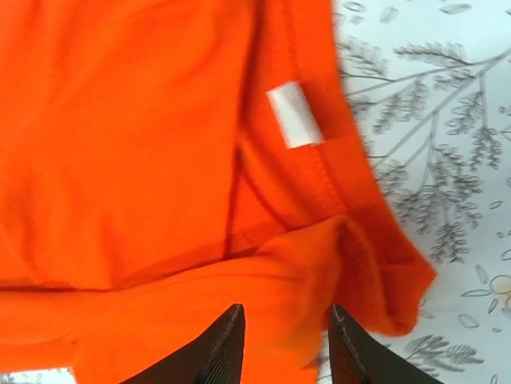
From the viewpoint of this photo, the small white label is 18 cm away.
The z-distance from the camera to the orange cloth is 24 cm.
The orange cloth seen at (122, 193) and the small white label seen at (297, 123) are 11 cm apart.
